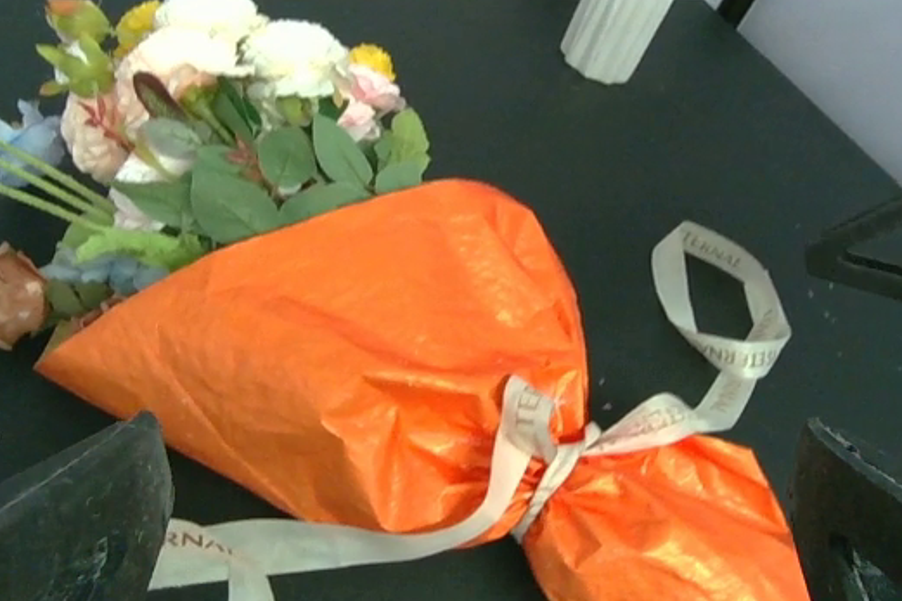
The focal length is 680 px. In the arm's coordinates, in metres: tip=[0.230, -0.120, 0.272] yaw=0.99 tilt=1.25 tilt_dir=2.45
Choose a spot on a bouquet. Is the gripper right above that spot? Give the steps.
Bouquet: pixel (388, 387)
Spot straight below the gripper: below the picture
Error right in the picture ≈ 0.009 m
Error up in the picture ≈ 0.122 m
Picture right, in the arm's axes = (cos(yaw), sin(yaw)) = (cos(0.99), sin(0.99)) = (0.549, 0.836)
Picture up, in the arm's axes = (-sin(yaw), cos(yaw)) = (-0.836, 0.549)
Move = error right × picture right + error up × picture up = 0.009 × (0.549, 0.836) + 0.122 × (-0.836, 0.549) = (-0.097, 0.075) m
Goal = tip + move = (0.230, -0.120) + (-0.097, 0.075) = (0.133, -0.045) m
Length of the move = √((-0.097)² + 0.075²) = 0.123 m
Lined up (within 0.02 m)? 0.123 ≥ 0.02, so no
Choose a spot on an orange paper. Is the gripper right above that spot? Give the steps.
Orange paper: pixel (329, 361)
Spot straight below the gripper: below the picture
Error right in the picture ≈ -0.019 m
Error up in the picture ≈ 0.129 m
Picture right, in the arm's axes = (cos(yaw), sin(yaw)) = (cos(0.99), sin(0.99)) = (0.549, 0.836)
Picture up, in the arm's axes = (-sin(yaw), cos(yaw)) = (-0.836, 0.549)
Move = error right × picture right + error up × picture up = -0.019 × (0.549, 0.836) + 0.129 × (-0.836, 0.549) = (-0.118, 0.055) m
Goal = tip + move = (0.230, -0.120) + (-0.118, 0.055) = (0.112, -0.065) m
Length of the move = √((-0.118)² + 0.055²) = 0.130 m
Lined up (within 0.02 m)? 0.130 ≥ 0.02, so no
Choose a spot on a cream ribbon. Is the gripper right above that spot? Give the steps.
Cream ribbon: pixel (241, 553)
Spot straight below the gripper: below the picture
Error right in the picture ≈ -0.039 m
Error up in the picture ≈ 0.070 m
Picture right, in the arm's axes = (cos(yaw), sin(yaw)) = (cos(0.99), sin(0.99)) = (0.549, 0.836)
Picture up, in the arm's axes = (-sin(yaw), cos(yaw)) = (-0.836, 0.549)
Move = error right × picture right + error up × picture up = -0.039 × (0.549, 0.836) + 0.070 × (-0.836, 0.549) = (-0.080, 0.006) m
Goal = tip + move = (0.230, -0.120) + (-0.080, 0.006) = (0.150, -0.114) m
Length of the move = √((-0.080)² + 0.006²) = 0.080 m
Lined up (within 0.02 m)? 0.080 ≥ 0.02, so no
